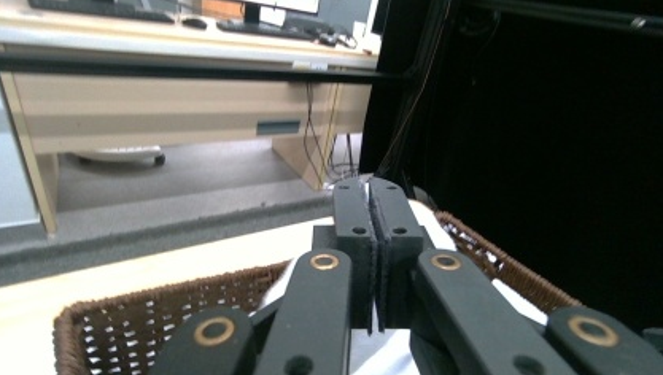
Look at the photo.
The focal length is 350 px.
Compute the norm of the vector from the spot at 234,296 to the spot at 185,212. I need it in cm.
Around 134.4cm

Tell which is farther away: the spot at 341,267 or the spot at 107,358.
The spot at 107,358

Tell me the distance between the camera and the spot at 234,296. I need it in cm.
Around 29.2cm

How far is the spot at 631,312 located from the spot at 431,18? I need it in cm.
Around 121.5cm

